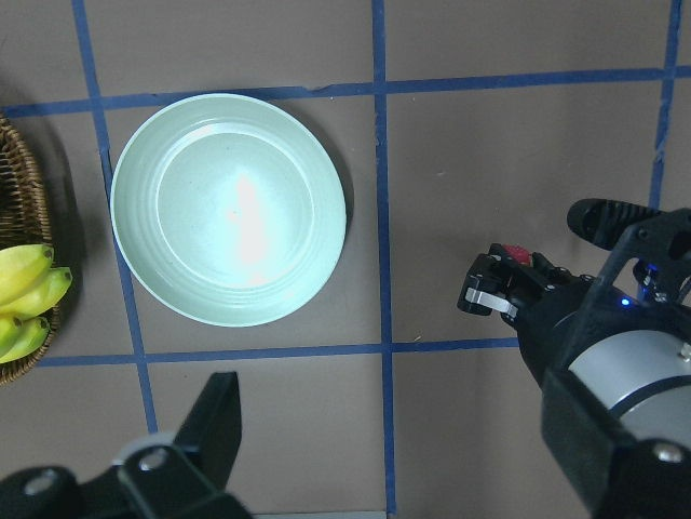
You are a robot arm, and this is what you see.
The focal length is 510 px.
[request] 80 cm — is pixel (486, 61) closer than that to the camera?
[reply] Yes.
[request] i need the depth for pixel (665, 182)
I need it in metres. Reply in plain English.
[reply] From the viewpoint of this photo, pixel (665, 182) is 0.440 m away.
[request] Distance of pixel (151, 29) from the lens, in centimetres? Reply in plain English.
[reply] The estimated depth of pixel (151, 29) from the camera is 40.8 cm.
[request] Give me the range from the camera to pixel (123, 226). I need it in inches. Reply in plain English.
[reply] The distance between the lens and pixel (123, 226) is 16.9 in.
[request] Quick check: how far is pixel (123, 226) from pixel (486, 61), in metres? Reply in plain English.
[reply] The vector from pixel (123, 226) to pixel (486, 61) has a length of 0.333 m.
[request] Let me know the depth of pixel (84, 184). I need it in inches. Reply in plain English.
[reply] The camera sees pixel (84, 184) at a depth of 17.4 in.
